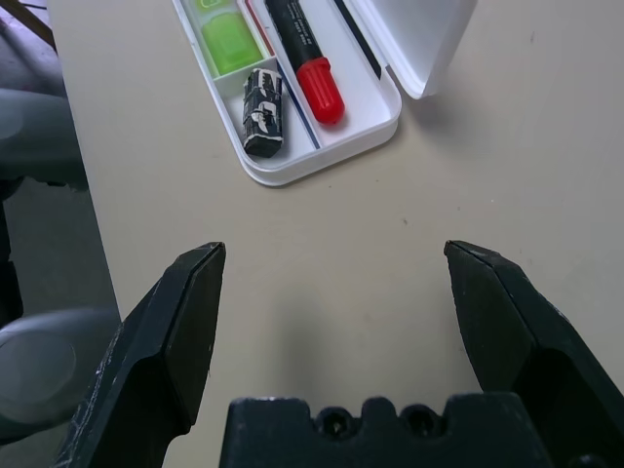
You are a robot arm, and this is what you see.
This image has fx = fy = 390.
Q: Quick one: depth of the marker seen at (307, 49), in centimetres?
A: That's 20 centimetres.
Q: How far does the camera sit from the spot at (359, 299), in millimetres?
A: Estimated at 178 millimetres.
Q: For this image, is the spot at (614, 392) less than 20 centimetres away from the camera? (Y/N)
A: Y
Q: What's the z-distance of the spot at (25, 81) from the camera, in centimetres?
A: I'd estimate 115 centimetres.
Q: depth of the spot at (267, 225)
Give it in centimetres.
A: 19 centimetres from the camera.
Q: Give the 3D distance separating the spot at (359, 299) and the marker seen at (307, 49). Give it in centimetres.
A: Best guess: 13 centimetres.
